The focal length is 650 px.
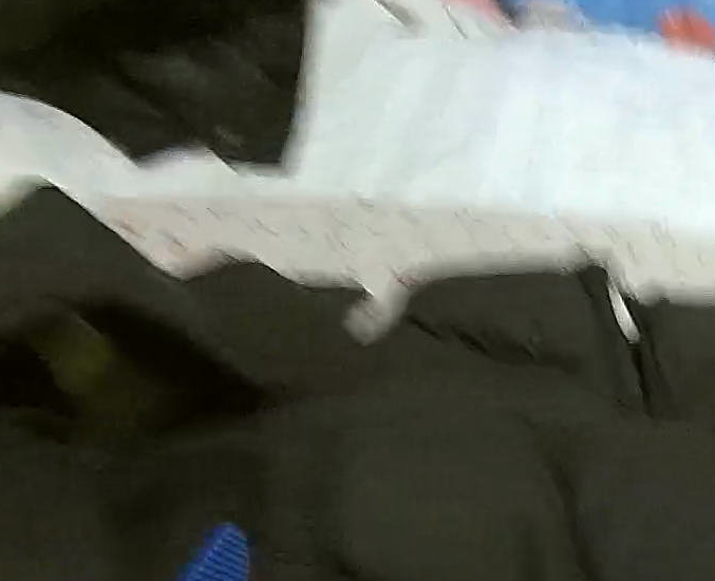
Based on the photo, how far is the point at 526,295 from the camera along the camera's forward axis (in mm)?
333

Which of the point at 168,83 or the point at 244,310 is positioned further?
the point at 168,83

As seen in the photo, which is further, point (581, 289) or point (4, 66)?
point (4, 66)

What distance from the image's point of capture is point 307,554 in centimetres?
19.6

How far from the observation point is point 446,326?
1.018 ft

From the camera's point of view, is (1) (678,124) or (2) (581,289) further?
(1) (678,124)

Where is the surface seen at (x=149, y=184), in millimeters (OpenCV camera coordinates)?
(-156, -78, 461)

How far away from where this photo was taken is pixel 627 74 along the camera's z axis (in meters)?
0.656

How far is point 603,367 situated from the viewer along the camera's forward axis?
0.983ft

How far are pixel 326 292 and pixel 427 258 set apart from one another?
14.3cm

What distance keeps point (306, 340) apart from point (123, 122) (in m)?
0.297

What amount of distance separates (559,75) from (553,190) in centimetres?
19.2

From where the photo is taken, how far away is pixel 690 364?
0.311 m

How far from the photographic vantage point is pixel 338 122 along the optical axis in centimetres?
56.2

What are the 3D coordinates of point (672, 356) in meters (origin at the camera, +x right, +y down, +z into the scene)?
(0.166, 0.034, 0.315)

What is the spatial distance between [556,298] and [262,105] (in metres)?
0.314

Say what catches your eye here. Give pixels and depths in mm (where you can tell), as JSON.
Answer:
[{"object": "bed", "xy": [614, 142], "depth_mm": 566}, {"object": "big black padded jacket", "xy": [509, 532]}]

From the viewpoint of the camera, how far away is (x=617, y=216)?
0.496 metres
